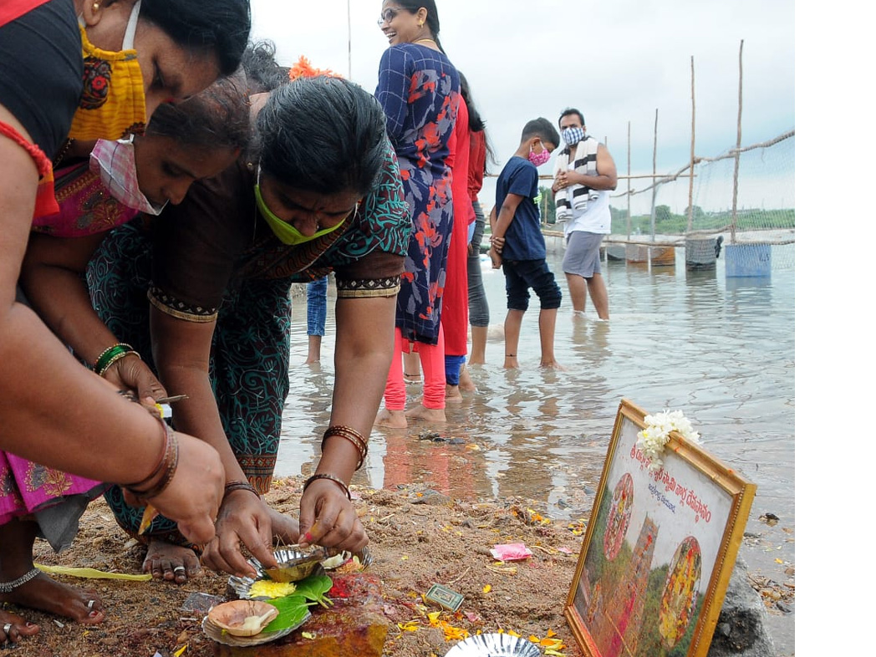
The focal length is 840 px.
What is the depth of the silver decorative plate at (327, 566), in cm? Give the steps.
Edges: (227, 584), (369, 548)
True size ≈ 37.3 cm
Size in the image = √((369 − 227)² + (584 − 548)²) = 146 px
Distance from the camera = focal length × true size ÷ size in the image = 840 × 37.3 ÷ 146 = 214.6 cm
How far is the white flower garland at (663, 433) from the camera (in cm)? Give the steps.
Edges: (638, 450), (689, 419)
True size ≈ 13.3 cm
Size in the image = √((689 − 638)² + (450 − 419)²) = 60 px
Distance from the camera = focal length × true size ÷ size in the image = 840 × 13.3 ÷ 60 = 186.2 cm
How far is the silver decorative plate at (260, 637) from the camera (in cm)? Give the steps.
Edges: (201, 625), (310, 619)
True size ≈ 23.4 cm
Size in the image = √((310 − 201)² + (625 − 619)²) = 109 px
Distance from the camera = focal length × true size ÷ size in the image = 840 × 23.4 ÷ 109 = 180.3 cm
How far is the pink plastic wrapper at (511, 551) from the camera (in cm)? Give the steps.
Edges: (490, 553), (530, 551)
True size ≈ 12.7 cm
Size in the image = √((530 − 490)² + (553 − 551)²) = 40 px
Distance from the camera = focal length × true size ÷ size in the image = 840 × 12.7 ÷ 40 = 266.7 cm
